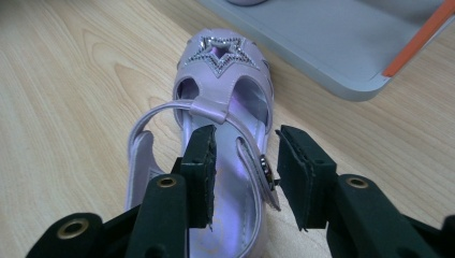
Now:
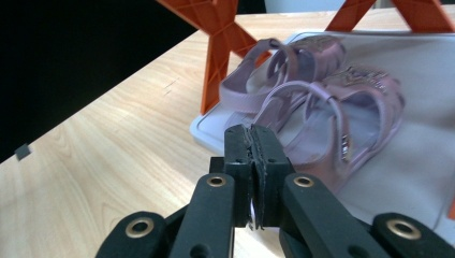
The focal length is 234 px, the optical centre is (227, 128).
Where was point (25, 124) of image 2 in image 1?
out of view
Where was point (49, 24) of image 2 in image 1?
out of view
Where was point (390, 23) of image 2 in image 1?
out of view
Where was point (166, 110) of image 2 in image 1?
out of view
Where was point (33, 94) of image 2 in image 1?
out of view
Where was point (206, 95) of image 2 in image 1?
out of view
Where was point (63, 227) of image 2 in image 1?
[40, 42]
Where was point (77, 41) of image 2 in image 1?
out of view
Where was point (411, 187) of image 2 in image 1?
[365, 56]
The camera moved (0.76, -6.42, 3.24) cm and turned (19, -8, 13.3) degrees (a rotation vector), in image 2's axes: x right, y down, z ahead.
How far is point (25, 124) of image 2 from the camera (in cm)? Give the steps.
Same point in image 1: out of view, so can't triangulate
Depth by eye ≈ 74.4 cm
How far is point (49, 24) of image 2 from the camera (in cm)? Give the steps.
Same point in image 1: out of view, so can't triangulate
Depth by eye ≈ 74.1 cm
